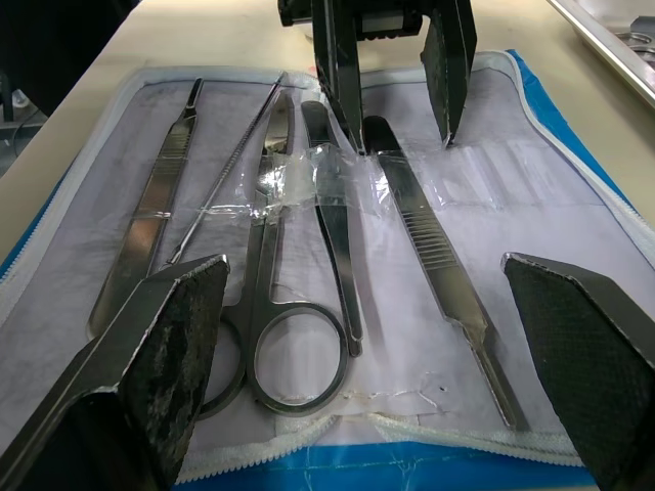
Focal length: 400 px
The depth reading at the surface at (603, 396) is 64 mm.
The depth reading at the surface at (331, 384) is 91 mm.
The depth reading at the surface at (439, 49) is 146 mm.
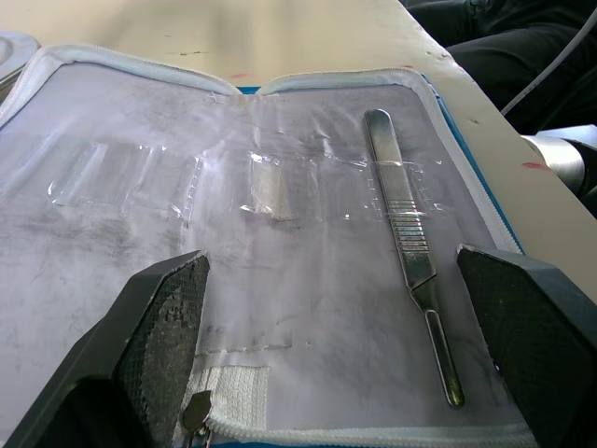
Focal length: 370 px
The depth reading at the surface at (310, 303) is 93 mm.
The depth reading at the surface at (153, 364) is 65 mm.
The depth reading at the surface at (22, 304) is 89 mm.
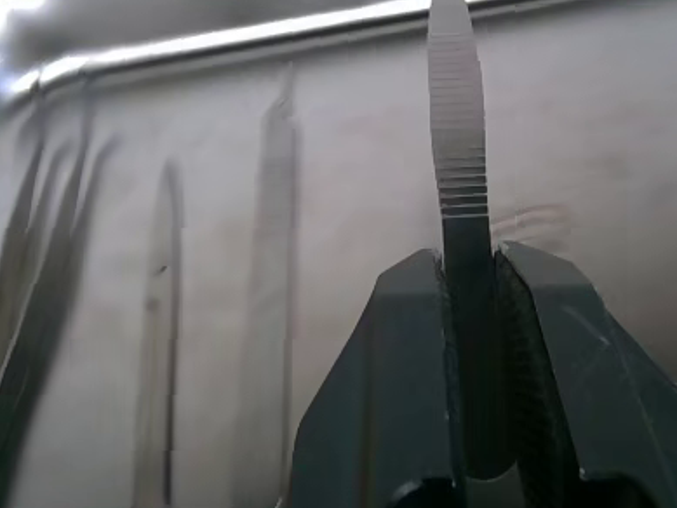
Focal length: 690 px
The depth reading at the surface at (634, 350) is 67 mm.
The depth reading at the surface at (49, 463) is 143 mm.
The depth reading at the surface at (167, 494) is 137 mm.
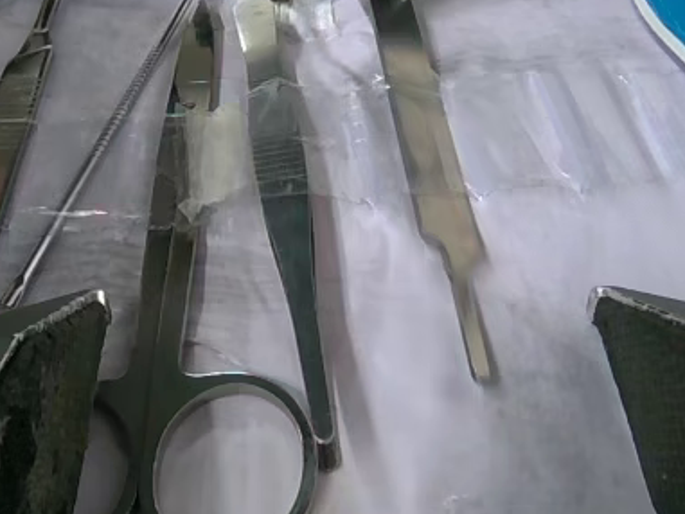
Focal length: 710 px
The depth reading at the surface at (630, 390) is 91 mm.
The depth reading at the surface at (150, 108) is 143 mm.
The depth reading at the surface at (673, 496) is 81 mm.
